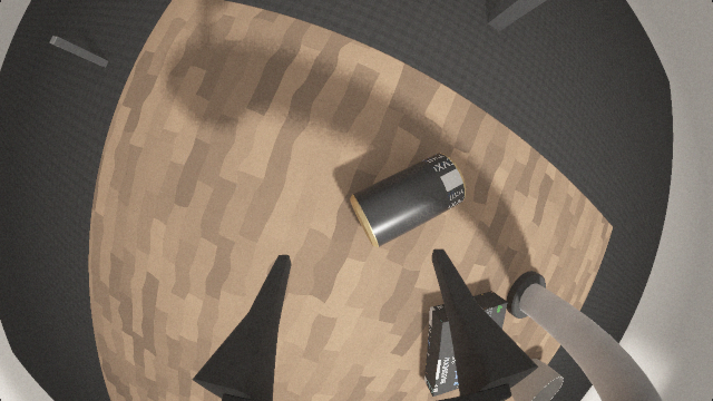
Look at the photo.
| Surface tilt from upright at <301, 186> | 90° |
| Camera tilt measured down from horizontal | 80° |
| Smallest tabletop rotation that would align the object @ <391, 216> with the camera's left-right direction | 25° |
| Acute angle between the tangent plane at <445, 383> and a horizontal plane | 0° |
